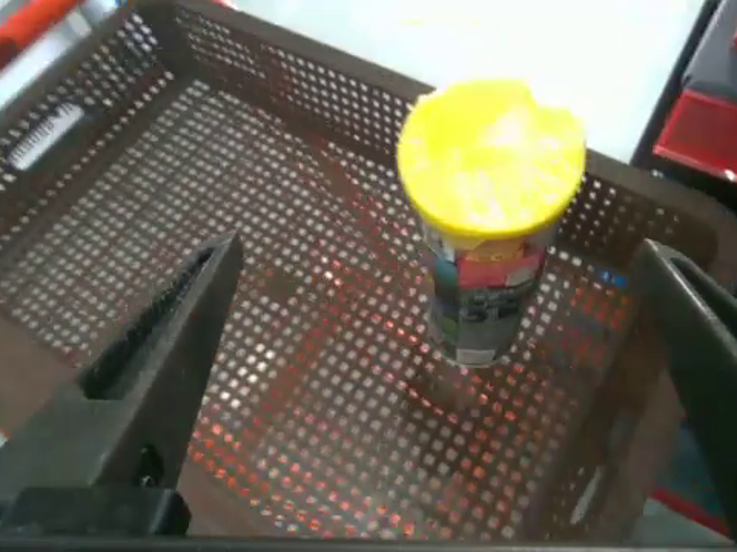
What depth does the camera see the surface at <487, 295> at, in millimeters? ~236 mm
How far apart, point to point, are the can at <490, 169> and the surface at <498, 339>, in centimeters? ~14.0 cm
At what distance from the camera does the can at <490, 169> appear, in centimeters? ~19.3 cm
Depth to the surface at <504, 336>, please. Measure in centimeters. ~30.0 cm
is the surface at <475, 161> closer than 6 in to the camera Nope
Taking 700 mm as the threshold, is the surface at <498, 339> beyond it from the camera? Nope
